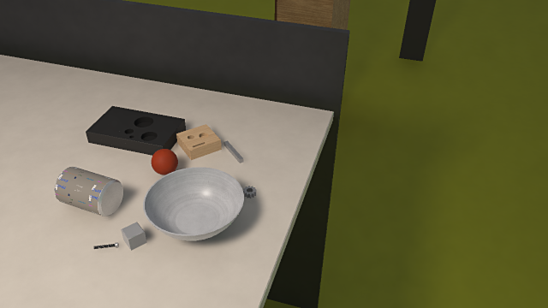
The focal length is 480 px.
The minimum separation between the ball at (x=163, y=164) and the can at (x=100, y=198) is 3.3 in.
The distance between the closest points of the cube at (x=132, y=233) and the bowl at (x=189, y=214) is 0.8 in.
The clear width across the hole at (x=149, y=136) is 1.5 in.
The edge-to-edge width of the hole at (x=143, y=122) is 1.8 in.
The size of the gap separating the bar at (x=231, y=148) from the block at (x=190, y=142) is 0.5 in.
